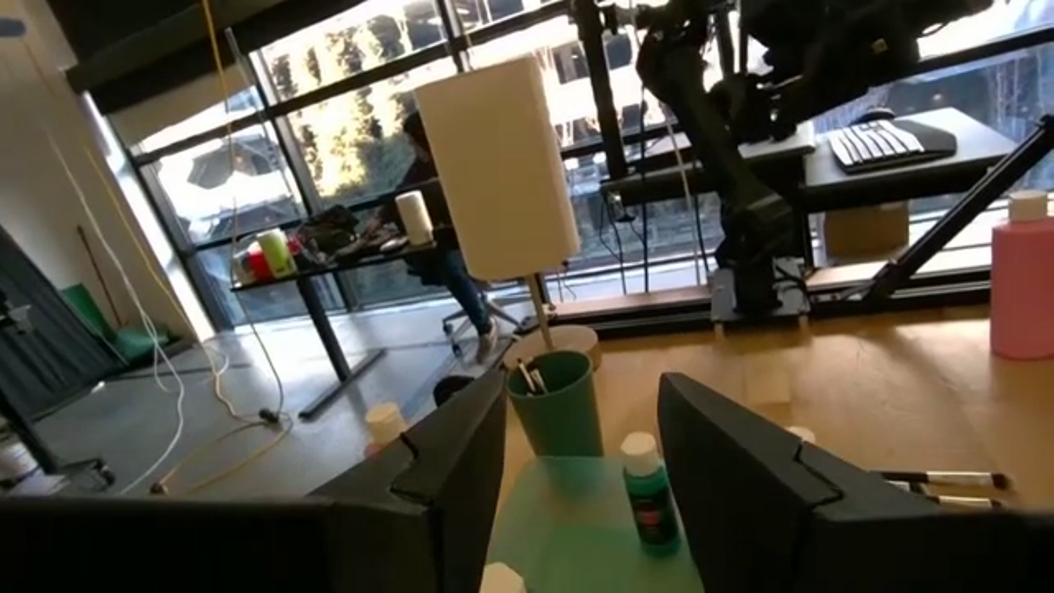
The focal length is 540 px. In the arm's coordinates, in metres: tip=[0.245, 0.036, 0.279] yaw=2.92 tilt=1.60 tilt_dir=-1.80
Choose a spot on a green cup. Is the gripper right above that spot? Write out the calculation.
Green cup: pixel (557, 414)
Spot straight below the gripper: below the image
Offset right in the image ≈ -0.034 m
Offset up in the image ≈ 0.322 m
Image right, in the arm's axes = (cos(yaw), sin(yaw)) = (cos(2.92), sin(2.92)) = (-0.976, 0.220)
Image up, in the arm's axes = (-sin(yaw), cos(yaw)) = (-0.220, -0.976)
Move = offset right * image right + offset up * image up = -0.034 * (-0.976, 0.220) + 0.322 * (-0.220, -0.976) = (-0.038, -0.322) m
Target = tip + move = (0.245, 0.036) + (-0.038, -0.322) = (0.207, -0.286) m
Length of the move = sqrt((-0.038)^2 + (-0.322)^2) = 0.324 m
Lined up (within 0.02 m)? 0.324 >= 0.02, so no
